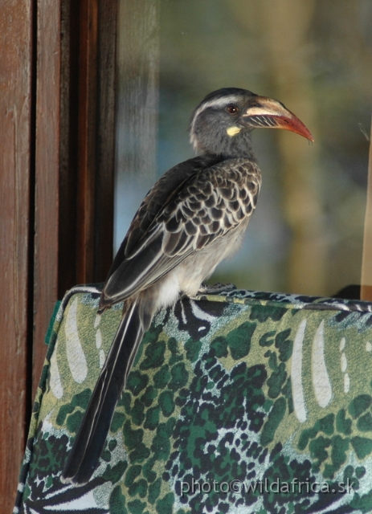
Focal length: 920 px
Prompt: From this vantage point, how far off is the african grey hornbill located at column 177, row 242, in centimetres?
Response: It's roughly 90.3 centimetres from the lens.

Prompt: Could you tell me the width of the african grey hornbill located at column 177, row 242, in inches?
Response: Around 3.7 inches across.

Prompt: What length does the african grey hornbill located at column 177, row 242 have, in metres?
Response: Approximately 0.430 metres.

